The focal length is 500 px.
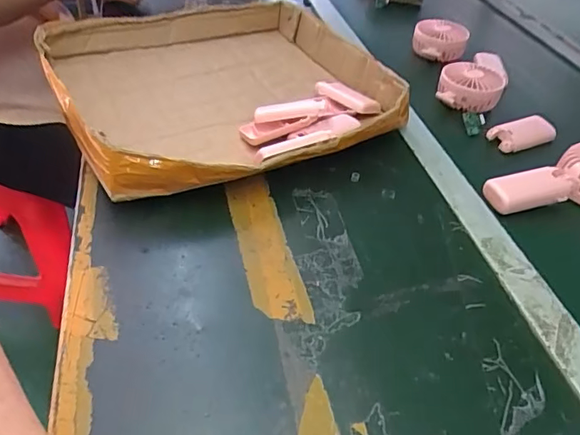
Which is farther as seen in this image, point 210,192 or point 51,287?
point 51,287

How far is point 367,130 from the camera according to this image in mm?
589

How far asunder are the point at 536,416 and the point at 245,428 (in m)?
0.22

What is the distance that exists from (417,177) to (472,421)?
298mm

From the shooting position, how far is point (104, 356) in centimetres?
38.3

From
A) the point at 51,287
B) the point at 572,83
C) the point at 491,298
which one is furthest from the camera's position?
the point at 51,287

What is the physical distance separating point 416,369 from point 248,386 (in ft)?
0.45

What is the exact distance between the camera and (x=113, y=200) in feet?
1.60

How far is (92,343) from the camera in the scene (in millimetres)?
390

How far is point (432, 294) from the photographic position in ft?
1.54

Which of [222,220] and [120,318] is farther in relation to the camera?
[222,220]

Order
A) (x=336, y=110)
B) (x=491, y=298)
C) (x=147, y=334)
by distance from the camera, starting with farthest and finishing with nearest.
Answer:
1. (x=336, y=110)
2. (x=491, y=298)
3. (x=147, y=334)

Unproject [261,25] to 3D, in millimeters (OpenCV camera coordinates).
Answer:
(-50, -335, 863)

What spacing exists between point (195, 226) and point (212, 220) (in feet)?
0.06

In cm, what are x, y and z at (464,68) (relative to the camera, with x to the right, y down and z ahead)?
(25.9, -22.1, 74.7)

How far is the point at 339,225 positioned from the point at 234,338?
17.6 cm

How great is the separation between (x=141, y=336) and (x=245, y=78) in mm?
459

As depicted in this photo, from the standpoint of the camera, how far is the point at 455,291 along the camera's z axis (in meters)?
0.47

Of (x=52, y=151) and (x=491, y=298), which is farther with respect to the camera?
(x=52, y=151)

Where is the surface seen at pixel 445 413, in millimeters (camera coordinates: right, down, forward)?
(117, 149, 379)

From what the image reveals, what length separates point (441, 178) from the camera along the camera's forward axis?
0.60 metres

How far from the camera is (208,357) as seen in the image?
15.56 inches

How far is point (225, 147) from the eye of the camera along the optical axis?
0.61 meters
